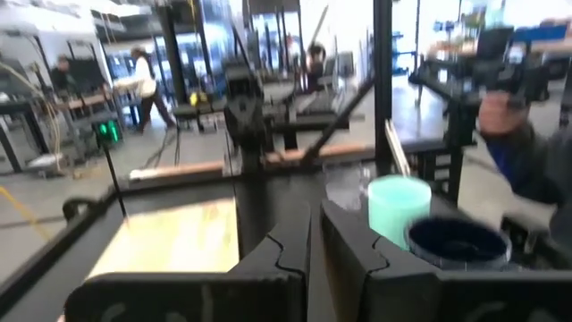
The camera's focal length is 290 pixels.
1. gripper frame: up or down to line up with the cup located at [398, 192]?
Down
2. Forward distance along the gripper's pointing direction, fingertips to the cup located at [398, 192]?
Roughly 0.307 m
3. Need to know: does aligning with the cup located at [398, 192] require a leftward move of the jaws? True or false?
False
